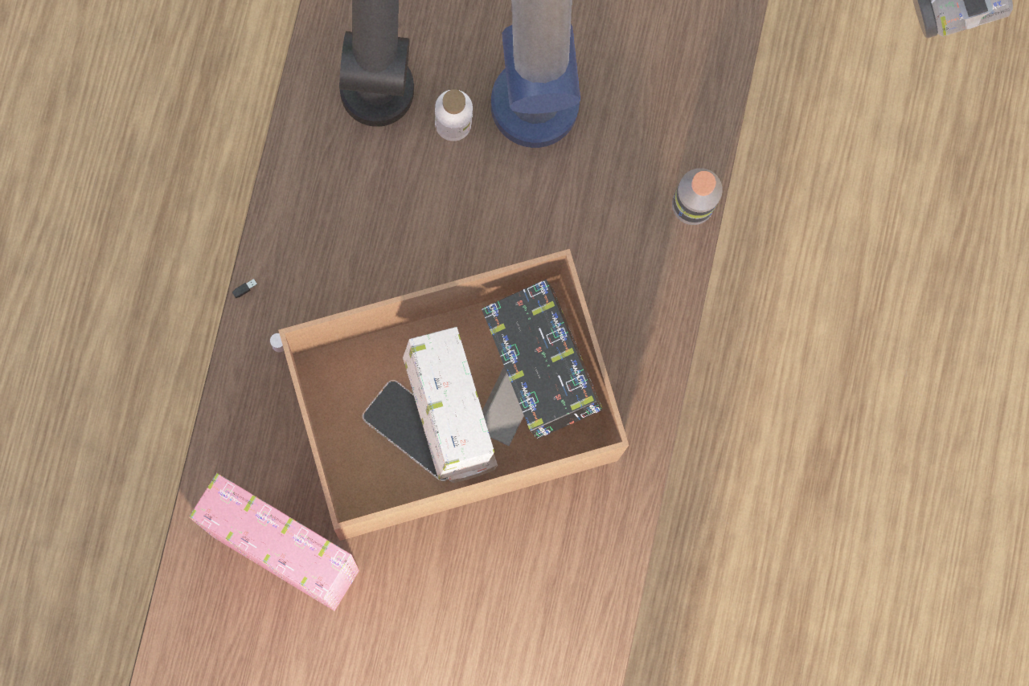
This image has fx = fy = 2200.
Less than 2m from the camera: is that where the bottle at <453, 115> is?
Answer:
no
I'd like the distance from the camera to the plug at <243, 288>. Give it in m. Round it. Use a full sentence.
Answer:
The estimated depth of the plug at <243, 288> from the camera is 2.9m.
Compared with the box at <275, 541>, is point <948, 541> farther from the camera?
Answer:
yes
In terms of distance to the camera, which is greater: point <924, 177> or point <522, 408>? Use a full sentence.
Answer:
Comparing point <924, 177> with point <522, 408>, the object at greater depth is point <924, 177>.
I want the one farther from the camera, point <477, 279> or point <756, 470>. Use a full sentence.
Answer:
Between point <477, 279> and point <756, 470>, the object deeper in the scene is point <756, 470>.
